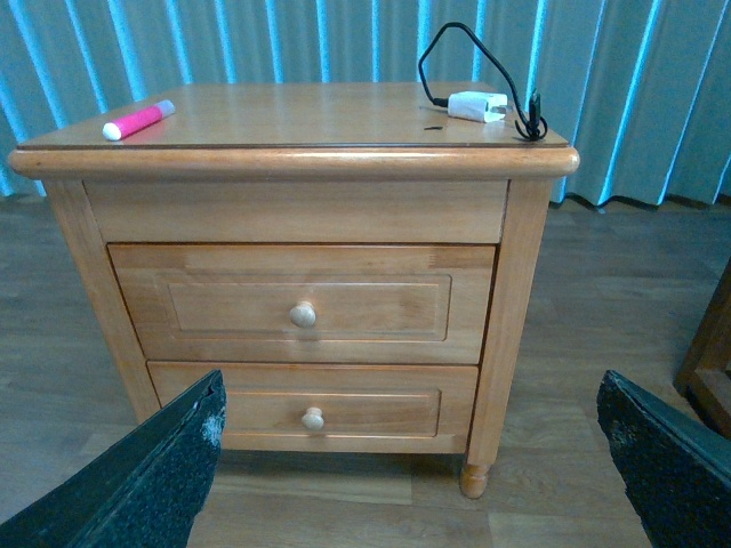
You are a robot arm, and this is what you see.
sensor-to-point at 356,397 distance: 53 cm
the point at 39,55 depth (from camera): 132 cm
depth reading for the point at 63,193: 41 cm
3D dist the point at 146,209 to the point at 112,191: 3 cm
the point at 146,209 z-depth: 41 cm
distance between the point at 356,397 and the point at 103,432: 49 cm
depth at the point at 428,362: 50 cm
